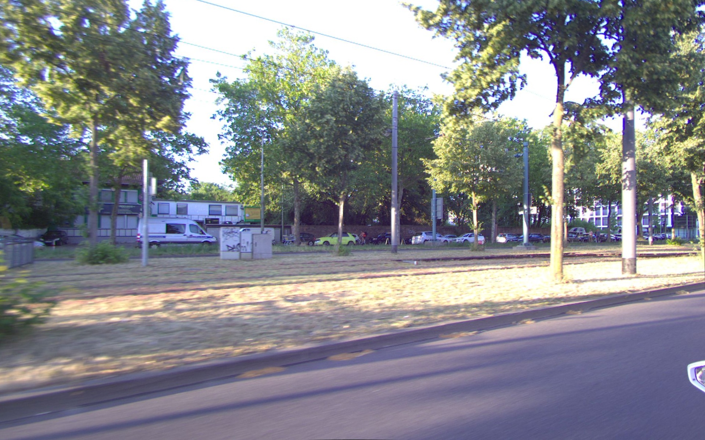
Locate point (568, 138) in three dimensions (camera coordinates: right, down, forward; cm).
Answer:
(558, -213, 947)

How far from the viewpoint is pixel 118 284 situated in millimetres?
8040

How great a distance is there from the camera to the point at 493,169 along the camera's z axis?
25606 millimetres

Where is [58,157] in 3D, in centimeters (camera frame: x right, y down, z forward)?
(-1771, -374, 2158)

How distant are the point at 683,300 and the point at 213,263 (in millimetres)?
13073

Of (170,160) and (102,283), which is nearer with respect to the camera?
(102,283)

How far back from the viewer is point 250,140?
31.2 m

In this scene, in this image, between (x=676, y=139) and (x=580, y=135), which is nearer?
(x=580, y=135)

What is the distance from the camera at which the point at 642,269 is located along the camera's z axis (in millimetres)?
11953

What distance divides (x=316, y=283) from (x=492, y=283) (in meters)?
4.17

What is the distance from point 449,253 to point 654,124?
377 inches

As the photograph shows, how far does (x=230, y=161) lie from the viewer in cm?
3123

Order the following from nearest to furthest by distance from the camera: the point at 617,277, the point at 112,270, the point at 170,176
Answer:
the point at 617,277
the point at 112,270
the point at 170,176

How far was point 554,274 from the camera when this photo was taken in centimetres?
851

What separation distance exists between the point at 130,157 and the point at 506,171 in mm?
20390

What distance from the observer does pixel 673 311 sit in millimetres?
6413

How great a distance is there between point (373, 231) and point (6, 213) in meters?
37.4

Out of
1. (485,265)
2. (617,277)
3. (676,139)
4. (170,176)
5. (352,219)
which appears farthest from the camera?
(352,219)

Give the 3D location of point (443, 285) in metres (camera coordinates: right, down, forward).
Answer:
(2.05, 1.41, 8.47)

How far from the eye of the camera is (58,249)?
2013cm

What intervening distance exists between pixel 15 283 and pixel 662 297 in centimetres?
1099

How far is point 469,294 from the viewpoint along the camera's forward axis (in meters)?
6.98

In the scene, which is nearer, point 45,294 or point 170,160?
point 45,294
